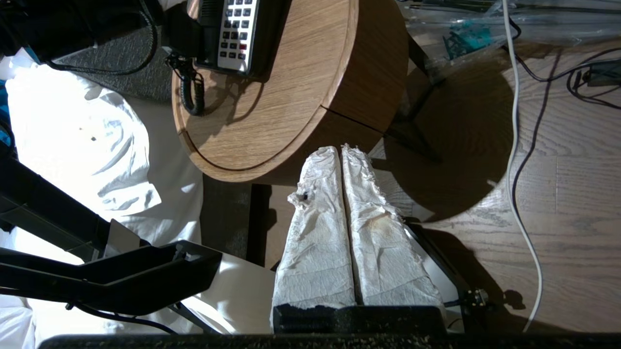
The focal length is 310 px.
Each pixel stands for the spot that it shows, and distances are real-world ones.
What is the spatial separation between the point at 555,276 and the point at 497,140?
1.117 ft

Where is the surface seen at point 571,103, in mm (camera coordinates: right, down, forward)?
(581, -159, 698)

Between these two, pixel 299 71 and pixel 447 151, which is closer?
pixel 299 71

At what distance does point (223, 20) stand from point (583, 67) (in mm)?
770

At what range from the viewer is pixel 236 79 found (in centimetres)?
46.8

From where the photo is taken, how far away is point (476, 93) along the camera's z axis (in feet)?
2.691

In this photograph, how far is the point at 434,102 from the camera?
2.915ft

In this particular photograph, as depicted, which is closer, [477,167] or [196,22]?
[196,22]

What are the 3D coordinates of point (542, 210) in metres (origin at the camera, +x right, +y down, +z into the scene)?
(0.533, 0.086, 0.724)

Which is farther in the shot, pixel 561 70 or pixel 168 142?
pixel 168 142

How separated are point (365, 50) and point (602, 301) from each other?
2.464ft

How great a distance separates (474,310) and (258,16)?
64.6 cm

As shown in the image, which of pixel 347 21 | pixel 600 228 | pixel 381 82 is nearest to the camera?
pixel 347 21

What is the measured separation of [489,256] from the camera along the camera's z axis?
790 millimetres

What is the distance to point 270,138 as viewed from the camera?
415mm

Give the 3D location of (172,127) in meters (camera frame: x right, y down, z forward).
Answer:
(-0.405, -0.132, 0.885)

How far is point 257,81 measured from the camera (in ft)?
1.427

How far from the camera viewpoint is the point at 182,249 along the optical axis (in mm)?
386

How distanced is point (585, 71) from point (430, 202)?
0.459 meters

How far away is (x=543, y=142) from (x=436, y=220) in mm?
318

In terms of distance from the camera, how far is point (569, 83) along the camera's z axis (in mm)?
702

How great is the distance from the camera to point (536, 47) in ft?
2.438

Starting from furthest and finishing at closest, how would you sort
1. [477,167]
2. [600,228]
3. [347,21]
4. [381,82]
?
1. [477,167]
2. [600,228]
3. [381,82]
4. [347,21]
